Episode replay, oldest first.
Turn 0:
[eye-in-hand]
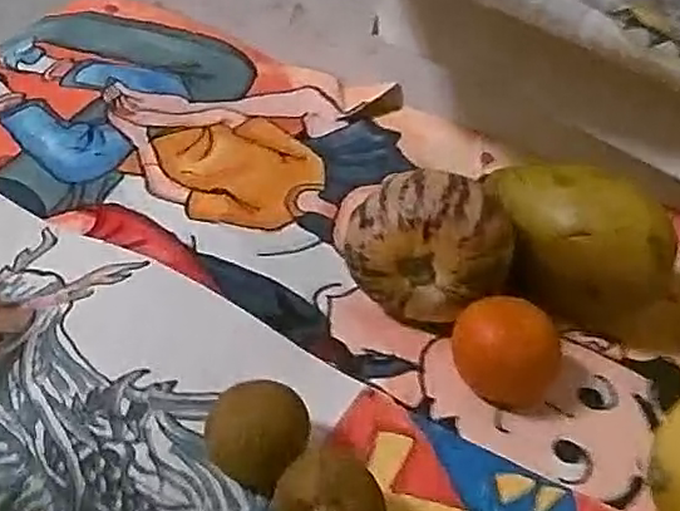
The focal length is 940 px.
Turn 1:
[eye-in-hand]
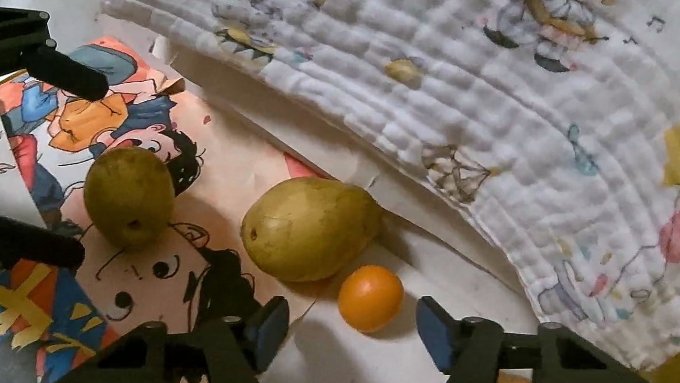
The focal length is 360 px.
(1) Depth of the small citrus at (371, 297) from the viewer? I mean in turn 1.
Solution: Estimated at 6.7 inches.
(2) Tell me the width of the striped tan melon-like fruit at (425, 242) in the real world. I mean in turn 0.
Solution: Best guess: 2.0 inches.
